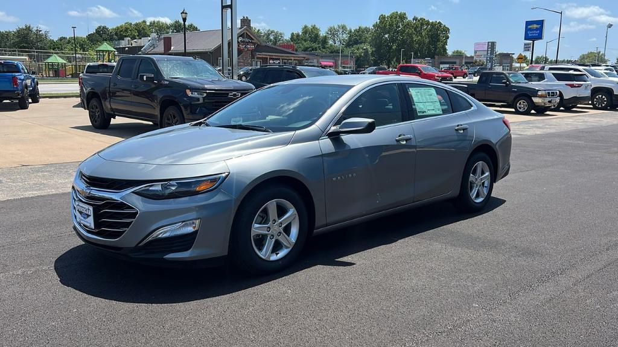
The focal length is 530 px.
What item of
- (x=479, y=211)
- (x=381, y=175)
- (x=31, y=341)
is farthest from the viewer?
(x=479, y=211)

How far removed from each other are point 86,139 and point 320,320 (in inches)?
402

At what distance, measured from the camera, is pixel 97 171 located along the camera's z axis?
4047 millimetres

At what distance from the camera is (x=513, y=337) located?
335 cm

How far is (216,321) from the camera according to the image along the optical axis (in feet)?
11.5

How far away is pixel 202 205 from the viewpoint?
3791 mm

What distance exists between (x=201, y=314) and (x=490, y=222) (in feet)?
12.1

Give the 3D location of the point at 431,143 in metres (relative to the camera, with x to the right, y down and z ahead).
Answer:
(1.27, -0.32, 5.52)

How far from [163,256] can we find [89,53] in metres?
80.9

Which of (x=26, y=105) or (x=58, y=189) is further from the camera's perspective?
(x=26, y=105)

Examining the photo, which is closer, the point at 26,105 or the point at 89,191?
the point at 89,191

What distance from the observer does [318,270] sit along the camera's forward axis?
445 cm

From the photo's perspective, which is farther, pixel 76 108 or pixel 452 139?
pixel 76 108

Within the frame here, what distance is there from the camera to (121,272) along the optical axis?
4340 millimetres

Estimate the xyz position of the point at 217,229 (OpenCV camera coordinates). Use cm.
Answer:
(-66, 41, 387)

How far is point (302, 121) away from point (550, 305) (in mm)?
2449

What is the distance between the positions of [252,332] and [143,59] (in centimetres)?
1080

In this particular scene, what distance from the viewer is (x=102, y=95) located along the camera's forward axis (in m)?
13.7

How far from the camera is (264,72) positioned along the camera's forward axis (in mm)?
17484

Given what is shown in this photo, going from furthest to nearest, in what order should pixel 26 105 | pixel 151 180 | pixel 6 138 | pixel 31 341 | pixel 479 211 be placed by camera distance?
pixel 26 105
pixel 6 138
pixel 479 211
pixel 151 180
pixel 31 341

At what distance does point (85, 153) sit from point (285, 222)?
737cm

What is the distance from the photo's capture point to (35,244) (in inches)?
196

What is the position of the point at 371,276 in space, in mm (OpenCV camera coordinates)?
(505, 832, 4316)
